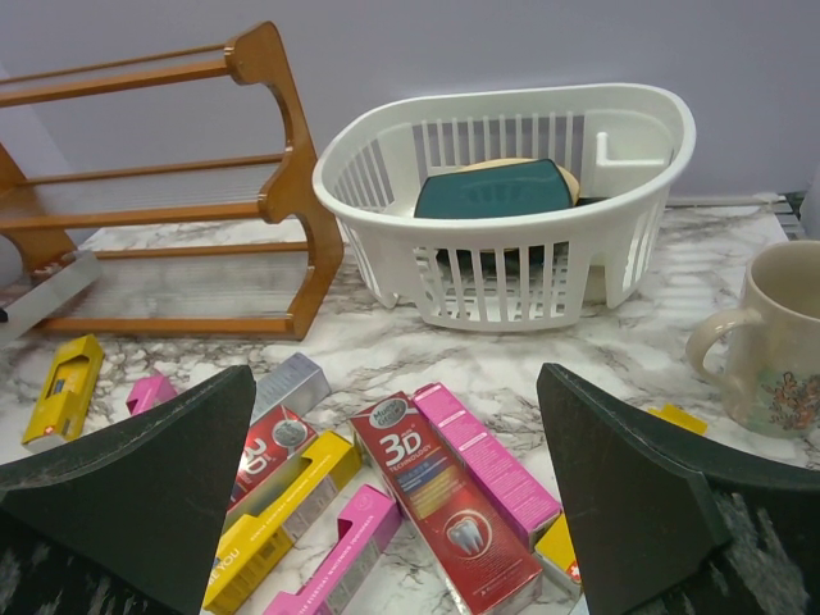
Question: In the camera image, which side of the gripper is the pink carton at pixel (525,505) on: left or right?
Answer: right

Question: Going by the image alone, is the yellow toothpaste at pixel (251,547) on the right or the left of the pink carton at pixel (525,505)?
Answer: left

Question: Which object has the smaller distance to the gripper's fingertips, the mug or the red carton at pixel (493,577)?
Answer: the red carton

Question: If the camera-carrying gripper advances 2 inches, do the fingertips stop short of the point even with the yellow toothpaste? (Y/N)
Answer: N

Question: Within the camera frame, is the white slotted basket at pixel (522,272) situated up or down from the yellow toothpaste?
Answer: up

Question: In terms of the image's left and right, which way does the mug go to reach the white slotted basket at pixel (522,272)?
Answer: left

